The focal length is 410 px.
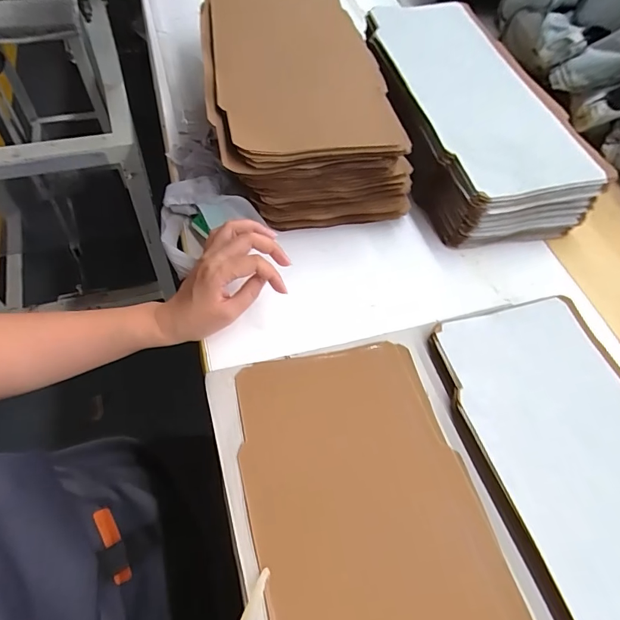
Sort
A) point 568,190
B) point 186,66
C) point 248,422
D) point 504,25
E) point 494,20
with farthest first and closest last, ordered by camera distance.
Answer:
point 494,20, point 504,25, point 186,66, point 568,190, point 248,422

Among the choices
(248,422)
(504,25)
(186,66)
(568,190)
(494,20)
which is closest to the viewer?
(248,422)

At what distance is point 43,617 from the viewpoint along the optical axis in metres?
0.251

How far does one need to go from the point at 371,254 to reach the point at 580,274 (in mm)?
264

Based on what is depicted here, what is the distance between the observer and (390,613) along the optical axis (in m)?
0.348

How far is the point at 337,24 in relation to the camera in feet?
1.932

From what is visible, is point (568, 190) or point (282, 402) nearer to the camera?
point (282, 402)

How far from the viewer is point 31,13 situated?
856 millimetres

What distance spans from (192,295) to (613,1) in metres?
0.771

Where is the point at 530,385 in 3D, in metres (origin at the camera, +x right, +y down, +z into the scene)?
(0.226, 0.077, 0.447)

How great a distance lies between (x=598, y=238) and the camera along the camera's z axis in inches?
22.31

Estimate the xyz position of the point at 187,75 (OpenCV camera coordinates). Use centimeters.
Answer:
(-18.8, -36.1, 60.6)

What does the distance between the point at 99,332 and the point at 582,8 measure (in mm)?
898

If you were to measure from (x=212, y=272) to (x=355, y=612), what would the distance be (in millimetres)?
312

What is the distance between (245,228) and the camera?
410 mm

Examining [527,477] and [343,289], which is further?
[343,289]

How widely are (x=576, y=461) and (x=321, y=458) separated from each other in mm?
243

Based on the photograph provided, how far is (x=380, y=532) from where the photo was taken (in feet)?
1.227

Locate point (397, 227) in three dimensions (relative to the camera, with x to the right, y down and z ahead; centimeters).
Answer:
(11.3, -10.9, 54.4)

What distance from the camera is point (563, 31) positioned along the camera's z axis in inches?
26.25

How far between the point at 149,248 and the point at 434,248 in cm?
65.6

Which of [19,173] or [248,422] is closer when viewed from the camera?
[248,422]

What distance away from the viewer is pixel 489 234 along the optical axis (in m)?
0.520
